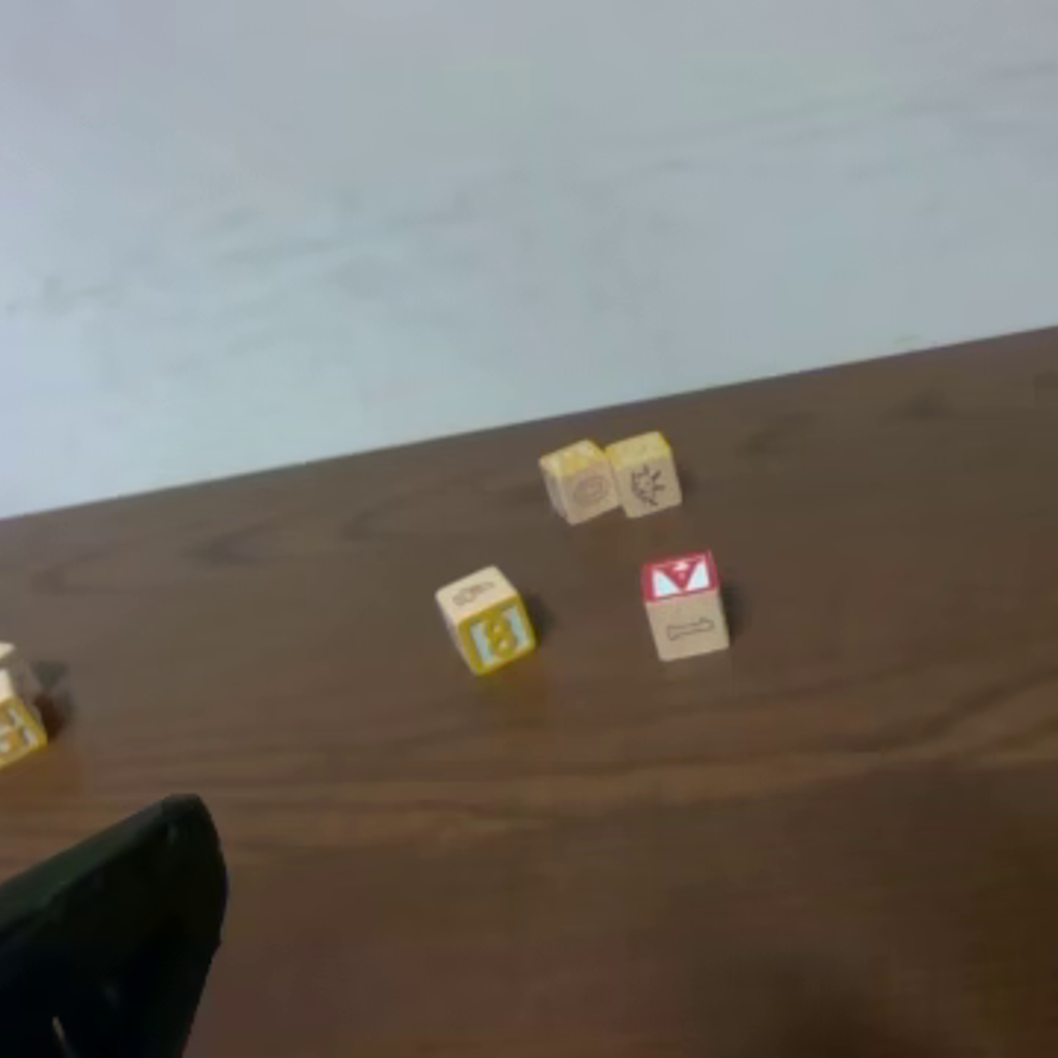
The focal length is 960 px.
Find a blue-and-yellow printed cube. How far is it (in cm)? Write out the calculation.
Location: (483, 606)
Edge pixels: (466, 576), (510, 663)
Span in the image = √((510 − 466)² + (663 − 576)²) = 97 px
Real span ≈ 4.1 cm
Distance = focal length × real span / span in the image = 960 × 4.1 / 97 = 40.6 cm
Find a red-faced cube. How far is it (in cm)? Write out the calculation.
Location: (677, 577)
Edge pixels: (676, 560), (695, 655)
Span in the image = √((695 − 676)² + (655 − 560)²) = 97 px
Real span ≈ 3.9 cm
Distance = focal length × real span / span in the image = 960 × 3.9 / 97 = 38.6 cm
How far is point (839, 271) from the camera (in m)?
0.564
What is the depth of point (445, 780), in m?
0.355
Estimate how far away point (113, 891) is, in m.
0.078
